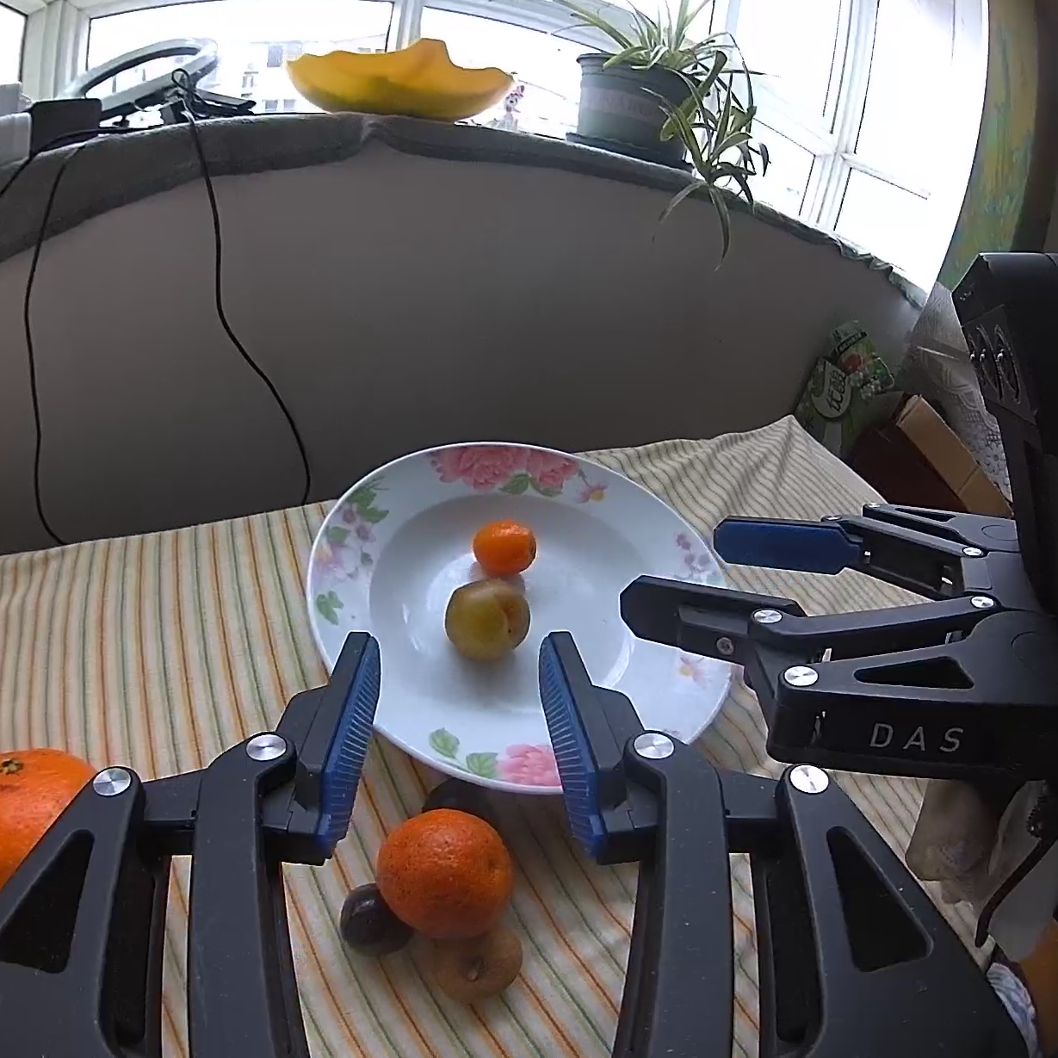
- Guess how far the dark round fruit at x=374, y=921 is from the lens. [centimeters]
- ~11.3 centimeters.
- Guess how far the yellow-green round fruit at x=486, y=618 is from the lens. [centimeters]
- ~18.8 centimeters.
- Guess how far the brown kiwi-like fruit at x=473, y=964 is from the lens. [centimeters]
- ~10.6 centimeters.
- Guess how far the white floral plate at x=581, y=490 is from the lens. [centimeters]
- ~26.3 centimeters.
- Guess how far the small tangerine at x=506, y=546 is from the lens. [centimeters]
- ~23.0 centimeters.
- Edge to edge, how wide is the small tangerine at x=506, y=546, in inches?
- ~1.1 inches.
